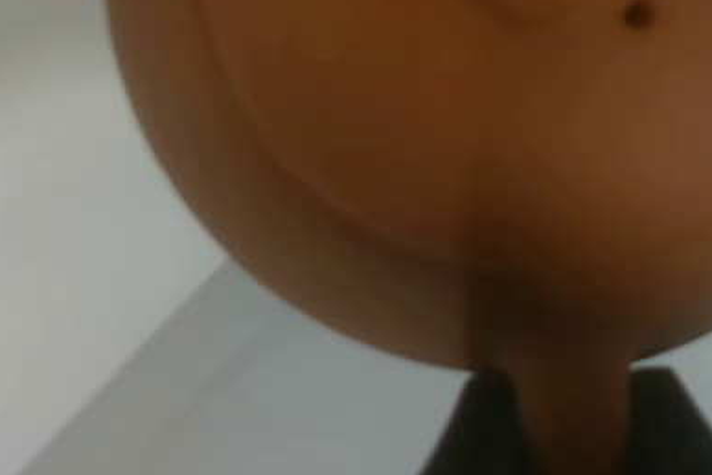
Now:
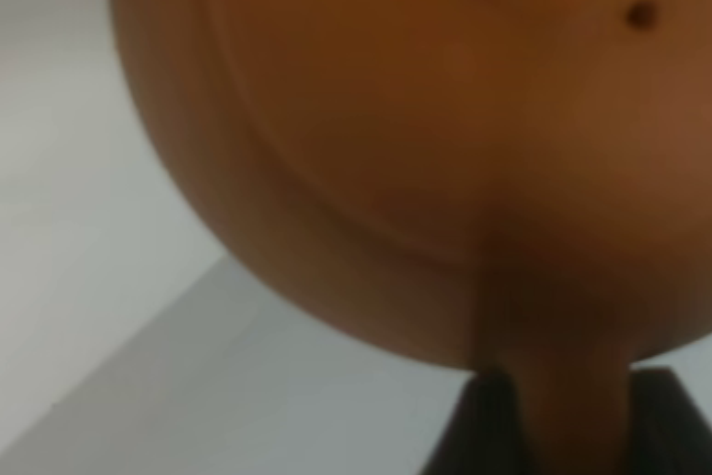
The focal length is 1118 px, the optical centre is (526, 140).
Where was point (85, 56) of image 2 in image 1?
[89, 20]
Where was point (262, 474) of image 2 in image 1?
[308, 444]
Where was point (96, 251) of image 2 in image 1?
[123, 226]
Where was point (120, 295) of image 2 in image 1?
[153, 272]
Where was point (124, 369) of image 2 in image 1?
[165, 348]
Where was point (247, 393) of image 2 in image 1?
[288, 364]
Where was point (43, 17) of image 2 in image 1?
out of view
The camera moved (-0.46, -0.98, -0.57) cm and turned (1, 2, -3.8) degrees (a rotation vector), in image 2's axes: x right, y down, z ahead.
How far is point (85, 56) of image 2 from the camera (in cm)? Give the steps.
Match in image 1: (89, 20)
Lens distortion: small
Corrected for the turn = (89, 20) rotated by (-1, -2, 3.8) degrees = (53, 8)
Disparity in y = 8 − 56 = -48 px
Pixels from centre = 8 − 140 = -132 px
Depth = (focal length × move down − pixels from centre × move ahead) / disparity = (1118 × (-0.98) − (-132) × (-0.57)) / (-48) = (-1095.64 − 75.24) / (-48) = -1170.88 / (-48) = 24.4 cm
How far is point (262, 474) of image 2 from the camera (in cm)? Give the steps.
Match in image 1: (308, 444)
Lens distortion: small
Corrected for the turn = (308, 444) rotated by (-1, -2, 3.8) degrees = (245, 451)
Disparity in y = 451 − 474 = -23 px
Pixels from centre = 451 − 140 = 311 px
Depth = (focal length × move down − pixels from centre × move ahead) / disparity = (1118 × (-0.98) − 311 × (-0.57)) / (-23) = (-1095.64 − (-177.27)) / (-23) = -918.37 / (-23) = 39.9 cm
